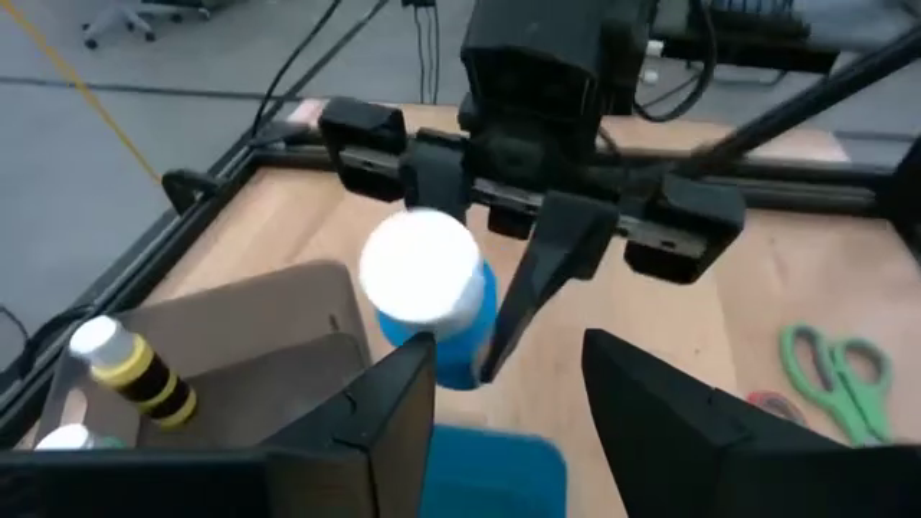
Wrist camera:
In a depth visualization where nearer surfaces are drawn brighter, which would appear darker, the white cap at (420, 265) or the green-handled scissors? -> The green-handled scissors.
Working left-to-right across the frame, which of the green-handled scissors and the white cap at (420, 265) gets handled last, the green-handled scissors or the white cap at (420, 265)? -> The green-handled scissors.
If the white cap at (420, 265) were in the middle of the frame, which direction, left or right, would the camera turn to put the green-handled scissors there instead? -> Right.
